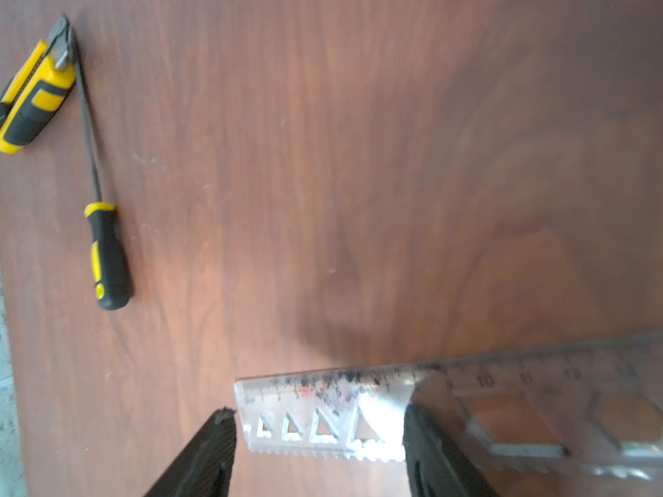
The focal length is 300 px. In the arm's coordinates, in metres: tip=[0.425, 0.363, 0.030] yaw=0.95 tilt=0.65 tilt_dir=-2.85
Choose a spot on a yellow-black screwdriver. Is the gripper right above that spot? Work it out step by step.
Yellow-black screwdriver: pixel (107, 254)
Going straight down, the gripper lands at: (346, 406)
Offset right in the image ≈ -0.155 m
Offset up in the image ≈ 0.045 m
Image right, in the arm's axes = (cos(yaw), sin(yaw)) = (cos(0.95), sin(0.95)) = (0.582, 0.813)
Image up, in the arm's axes = (-sin(yaw), cos(yaw)) = (-0.813, 0.582)
Move = offset right · image right + offset up · image up = -0.155 · (0.582, 0.813) + 0.045 · (-0.813, 0.582) = (-0.127, -0.100) m
New position = tip + move = (0.425, 0.363) + (-0.127, -0.100) = (0.298, 0.263) m
Distance to move = √((-0.127)² + (-0.100)²) = 0.162 m
Lined up (within 0.02 m)? 0.162 ≥ 0.02, so no
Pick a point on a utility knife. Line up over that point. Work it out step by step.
Utility knife: pixel (31, 98)
Going straight down, the gripper lands at: (346, 406)
Offset right in the image ≈ -0.230 m
Offset up in the image ≈ 0.141 m
Image right, in the arm's axes = (cos(yaw), sin(yaw)) = (cos(0.95), sin(0.95)) = (0.582, 0.813)
Image up, in the arm's axes = (-sin(yaw), cos(yaw)) = (-0.813, 0.582)
Move = offset right · image right + offset up · image up = -0.230 · (0.582, 0.813) + 0.141 · (-0.813, 0.582) = (-0.248, -0.105) m
New position = tip + move = (0.425, 0.363) + (-0.248, -0.105) = (0.177, 0.258) m
Distance to move = √((-0.248)² + (-0.105)²) = 0.269 m
Already lined up (within 0.02 m)? 0.269 ≥ 0.02, so no
